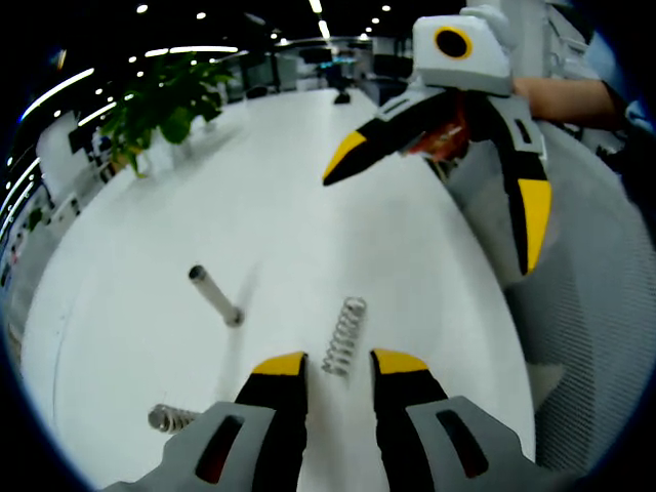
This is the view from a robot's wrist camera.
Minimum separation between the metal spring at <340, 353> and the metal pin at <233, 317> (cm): 6.8
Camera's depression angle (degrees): 46
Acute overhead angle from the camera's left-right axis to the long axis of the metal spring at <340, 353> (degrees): 71
